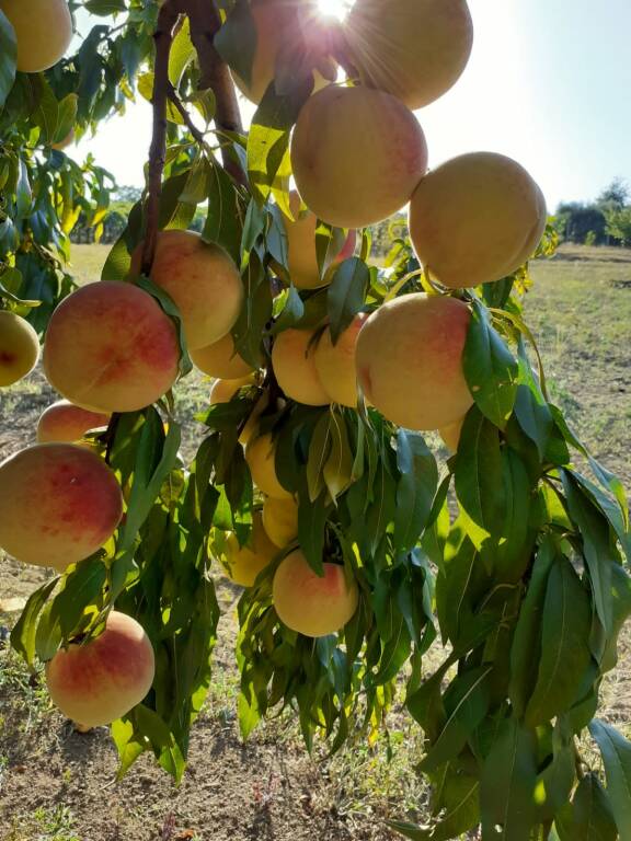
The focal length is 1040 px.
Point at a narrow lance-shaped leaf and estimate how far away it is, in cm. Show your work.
Pixel: (490, 368)
Edges: (475, 301), (502, 428)
Apparent span = √((502 - 475)² + (428 - 301)²) = 130 px
True span ≈ 7.0 cm
Depth = focal length · true span / apparent span = 1040 · 7.0 / 130 = 56.0 cm
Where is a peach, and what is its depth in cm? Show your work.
Pixel: (356, 156)
Edges: (351, 88), (362, 227)
Apparent span = √((362 - 351)² + (227 - 88)²) = 139 px
True span ≈ 7.3 cm
Depth = focal length · true span / apparent span = 1040 · 7.3 / 139 = 54.6 cm
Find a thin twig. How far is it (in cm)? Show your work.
Pixel: (185, 115)
Edges: (168, 85), (203, 145)
Apparent span = √((203 - 168)² + (145 - 85)²) = 69 px
True span ≈ 4.3 cm
Depth = focal length · true span / apparent span = 1040 · 4.3 / 69 = 64.8 cm
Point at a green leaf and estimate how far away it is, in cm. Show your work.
Pixel: (530, 631)
Edges: (515, 714), (546, 539)
Apparent span = √((546 - 515)² + (714 - 539)²) = 178 px
True span ≈ 10.7 cm
Depth = focal length · true span / apparent span = 1040 · 10.7 / 178 = 62.5 cm
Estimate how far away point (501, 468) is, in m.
0.607
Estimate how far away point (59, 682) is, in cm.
74.7
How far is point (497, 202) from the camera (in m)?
0.548
